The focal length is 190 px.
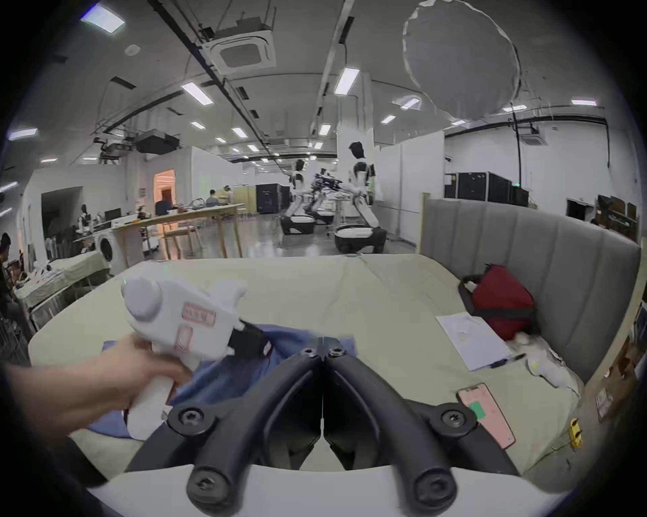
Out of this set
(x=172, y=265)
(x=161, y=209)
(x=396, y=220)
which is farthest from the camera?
(x=396, y=220)

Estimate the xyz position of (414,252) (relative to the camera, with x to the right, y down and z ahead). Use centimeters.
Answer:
(131.8, -9.3, 258.3)

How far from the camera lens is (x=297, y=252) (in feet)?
9.010

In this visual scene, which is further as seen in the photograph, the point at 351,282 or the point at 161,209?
the point at 161,209

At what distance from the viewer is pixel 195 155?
5297mm

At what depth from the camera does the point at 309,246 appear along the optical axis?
3.055 metres

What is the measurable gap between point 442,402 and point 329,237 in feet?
11.187

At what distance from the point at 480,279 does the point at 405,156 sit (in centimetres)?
293.8

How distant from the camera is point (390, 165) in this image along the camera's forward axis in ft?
10.431

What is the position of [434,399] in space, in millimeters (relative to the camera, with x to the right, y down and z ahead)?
(205, 259, 251)

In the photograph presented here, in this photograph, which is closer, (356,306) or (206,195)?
(356,306)

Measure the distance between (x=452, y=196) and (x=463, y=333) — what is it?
4.345 meters

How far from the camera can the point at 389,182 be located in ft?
10.774

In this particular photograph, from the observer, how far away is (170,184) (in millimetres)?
5328

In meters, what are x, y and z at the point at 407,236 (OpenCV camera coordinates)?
(1.408, -0.379, 2.999)

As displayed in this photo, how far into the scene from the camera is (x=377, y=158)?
11.627 feet

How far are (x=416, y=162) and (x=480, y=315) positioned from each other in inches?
111.01

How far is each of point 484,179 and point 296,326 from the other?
4.106m

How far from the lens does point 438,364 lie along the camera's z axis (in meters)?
0.327

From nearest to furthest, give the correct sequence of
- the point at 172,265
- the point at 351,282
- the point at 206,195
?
the point at 351,282, the point at 172,265, the point at 206,195

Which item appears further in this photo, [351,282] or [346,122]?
[346,122]

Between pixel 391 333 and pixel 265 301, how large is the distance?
40.7 centimetres

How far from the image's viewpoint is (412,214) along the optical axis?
9.205 feet
